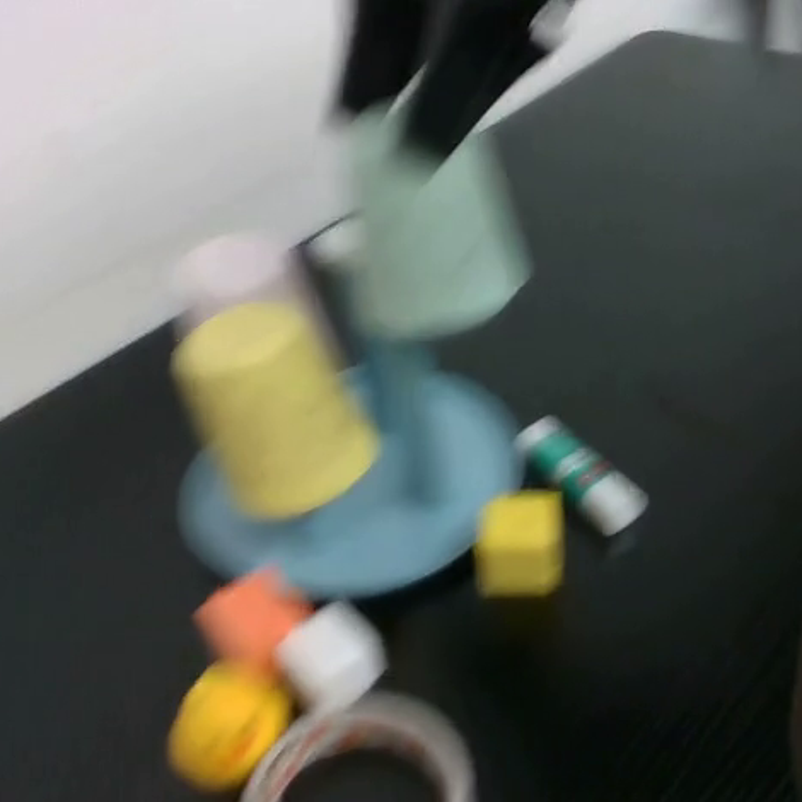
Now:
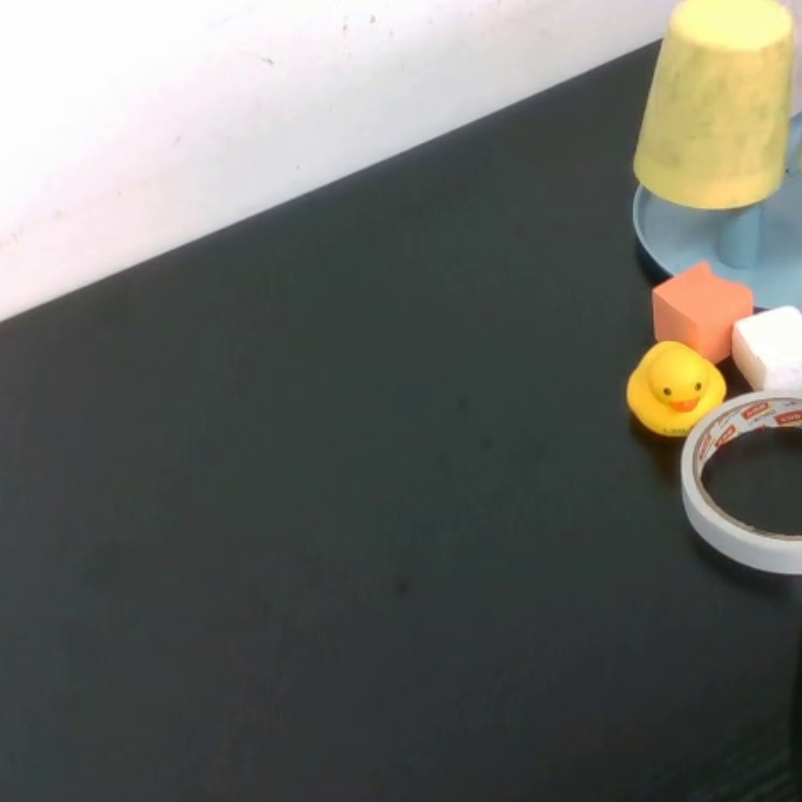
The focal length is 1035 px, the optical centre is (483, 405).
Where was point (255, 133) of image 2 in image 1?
out of view
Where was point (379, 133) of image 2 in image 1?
out of view
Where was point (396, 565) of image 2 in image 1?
out of view
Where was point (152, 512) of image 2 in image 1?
out of view
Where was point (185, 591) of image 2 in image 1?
out of view
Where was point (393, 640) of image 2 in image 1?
out of view
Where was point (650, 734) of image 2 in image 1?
out of view
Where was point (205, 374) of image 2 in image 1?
out of view
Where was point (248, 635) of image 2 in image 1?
out of view
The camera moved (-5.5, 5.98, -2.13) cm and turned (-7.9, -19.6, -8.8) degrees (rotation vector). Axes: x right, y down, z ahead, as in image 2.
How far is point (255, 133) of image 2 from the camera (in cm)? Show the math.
In image 1: out of view, so can't triangulate
Estimated depth ≈ 67.4 cm
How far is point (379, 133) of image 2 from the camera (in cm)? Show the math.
In image 1: out of view, so can't triangulate
Estimated depth ≈ 72.0 cm
